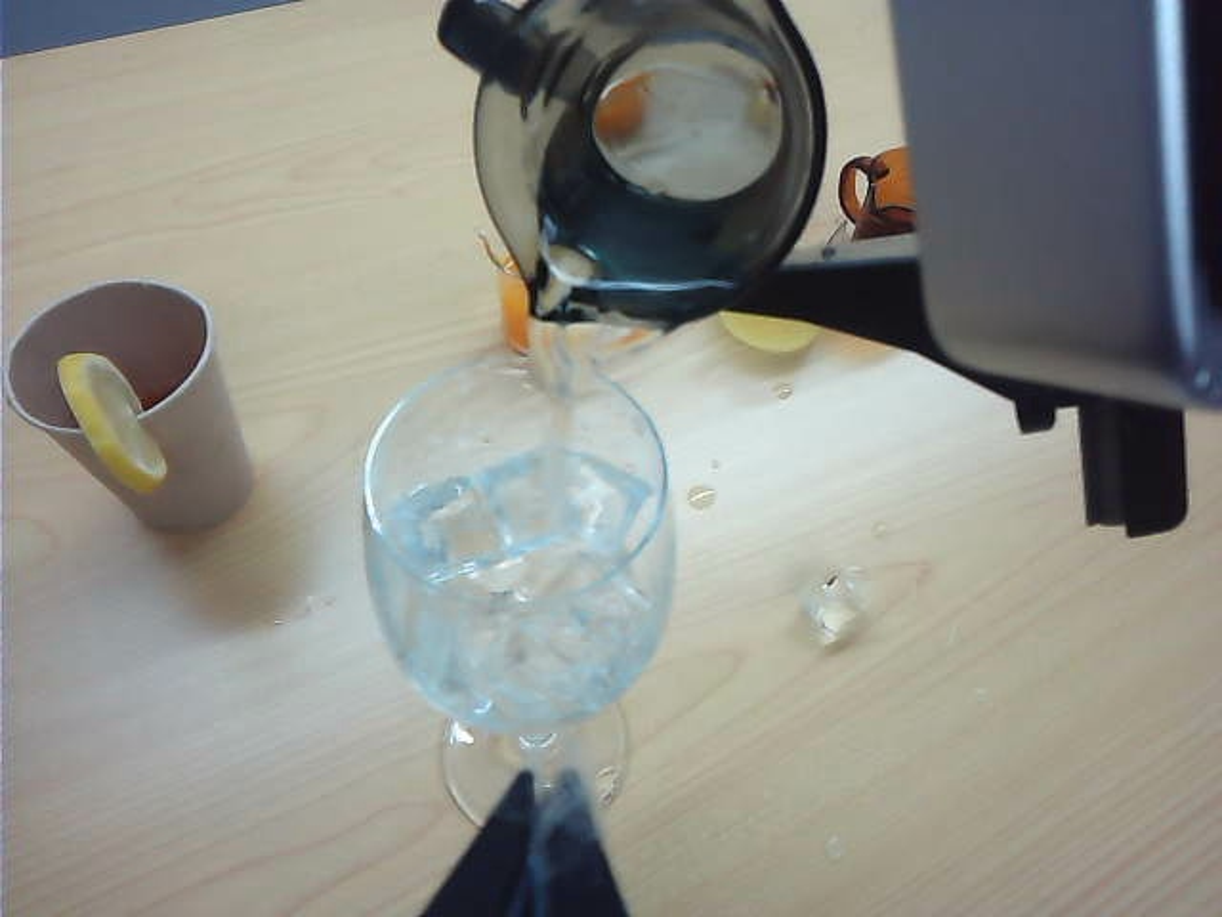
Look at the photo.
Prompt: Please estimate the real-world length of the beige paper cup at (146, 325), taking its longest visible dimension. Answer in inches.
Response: 4.1 in

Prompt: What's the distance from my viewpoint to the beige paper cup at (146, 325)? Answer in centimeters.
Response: 36.2 cm

